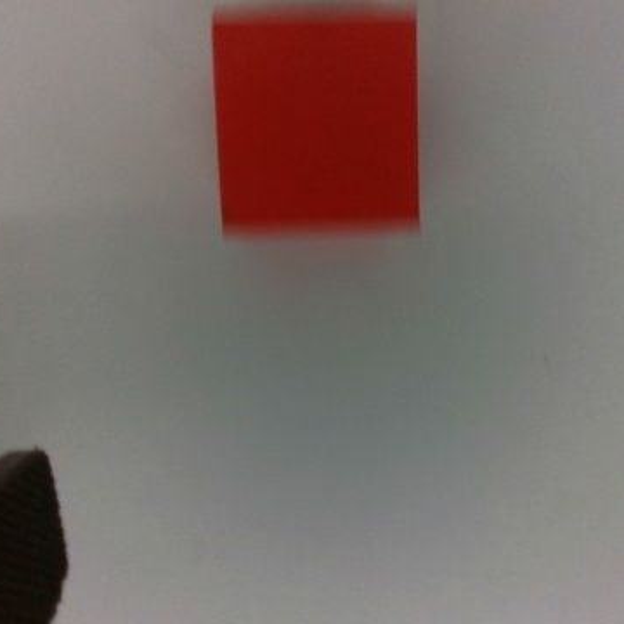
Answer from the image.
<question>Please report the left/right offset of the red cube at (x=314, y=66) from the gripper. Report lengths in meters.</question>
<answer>left 0.011 meters</answer>
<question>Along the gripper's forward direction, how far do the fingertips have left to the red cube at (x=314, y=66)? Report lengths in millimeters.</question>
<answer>93 millimeters</answer>
